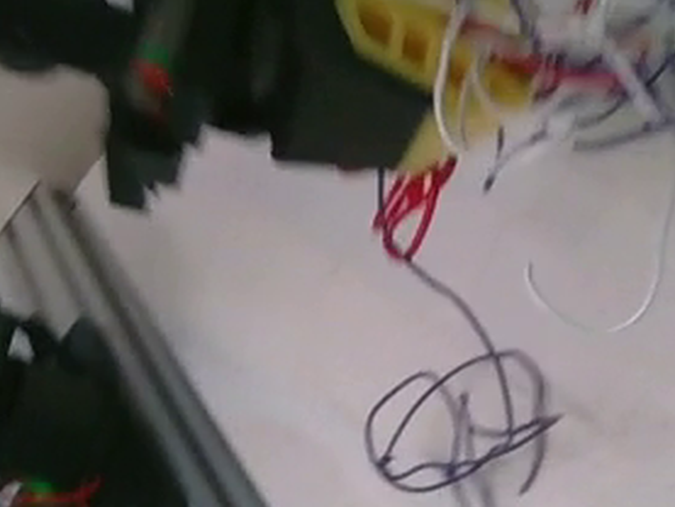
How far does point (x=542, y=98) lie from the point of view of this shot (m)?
0.240 m.

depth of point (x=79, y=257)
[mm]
688 mm.

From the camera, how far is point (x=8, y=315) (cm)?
50.3 cm.

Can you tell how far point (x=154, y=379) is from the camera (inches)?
21.5 in.

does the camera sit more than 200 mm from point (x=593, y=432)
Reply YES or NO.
YES.

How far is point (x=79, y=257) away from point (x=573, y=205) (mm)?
410 mm.

